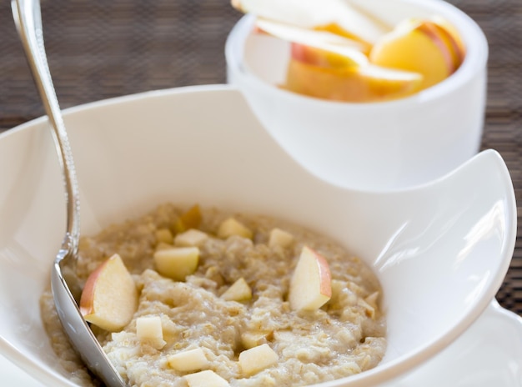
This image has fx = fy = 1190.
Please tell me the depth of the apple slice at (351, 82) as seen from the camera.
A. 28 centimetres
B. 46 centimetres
B.
